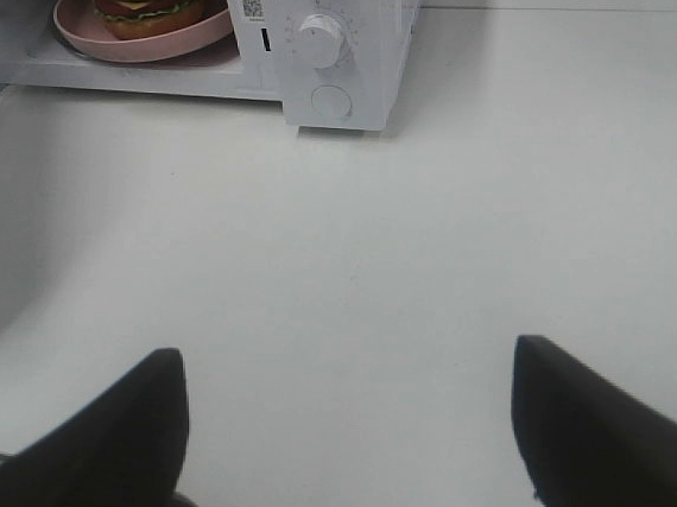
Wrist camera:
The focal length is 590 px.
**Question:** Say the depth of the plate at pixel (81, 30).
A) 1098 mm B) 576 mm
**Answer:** B

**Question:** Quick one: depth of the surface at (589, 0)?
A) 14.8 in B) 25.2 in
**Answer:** B

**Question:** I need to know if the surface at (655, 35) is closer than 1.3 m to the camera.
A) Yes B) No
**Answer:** A

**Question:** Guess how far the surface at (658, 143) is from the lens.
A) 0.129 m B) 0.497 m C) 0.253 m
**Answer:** B

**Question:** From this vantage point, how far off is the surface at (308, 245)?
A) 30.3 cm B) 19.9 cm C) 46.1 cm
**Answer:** C

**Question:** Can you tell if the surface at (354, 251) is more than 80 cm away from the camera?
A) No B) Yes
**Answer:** A

